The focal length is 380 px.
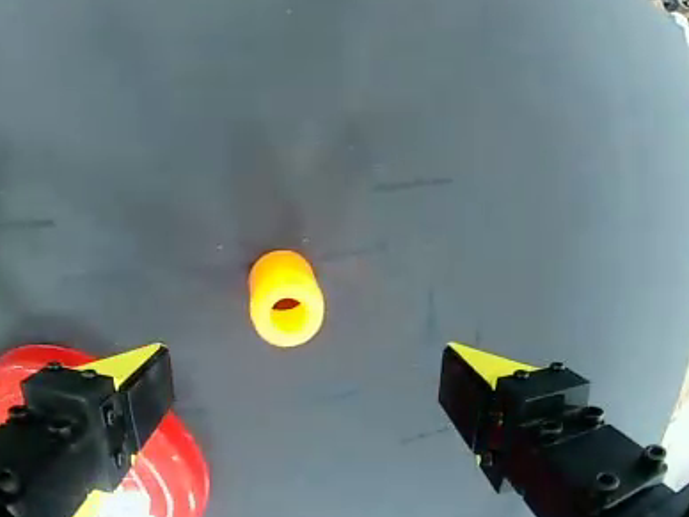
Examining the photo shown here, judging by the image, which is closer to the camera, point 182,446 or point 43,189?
point 43,189

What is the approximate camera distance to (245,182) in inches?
7.07

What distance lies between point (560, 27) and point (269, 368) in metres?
0.30

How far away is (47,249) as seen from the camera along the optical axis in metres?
0.16

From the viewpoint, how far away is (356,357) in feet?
0.69

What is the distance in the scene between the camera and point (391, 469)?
0.23 meters

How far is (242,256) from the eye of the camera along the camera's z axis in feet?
0.61

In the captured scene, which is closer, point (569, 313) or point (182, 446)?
point (182, 446)

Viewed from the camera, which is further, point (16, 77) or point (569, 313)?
point (569, 313)

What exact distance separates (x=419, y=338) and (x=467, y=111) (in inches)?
5.33

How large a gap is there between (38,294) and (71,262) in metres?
0.03

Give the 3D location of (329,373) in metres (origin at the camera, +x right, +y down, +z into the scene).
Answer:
(-0.008, 0.066, 0.207)

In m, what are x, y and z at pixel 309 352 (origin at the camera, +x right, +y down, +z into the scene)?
(-0.018, 0.052, 0.202)

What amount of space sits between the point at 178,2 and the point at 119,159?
9.2 cm

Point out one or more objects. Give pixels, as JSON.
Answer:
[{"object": "orange cylinder", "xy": [285, 297]}]

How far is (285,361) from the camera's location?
0.20 m

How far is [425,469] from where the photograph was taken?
238 millimetres

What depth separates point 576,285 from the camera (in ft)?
0.79
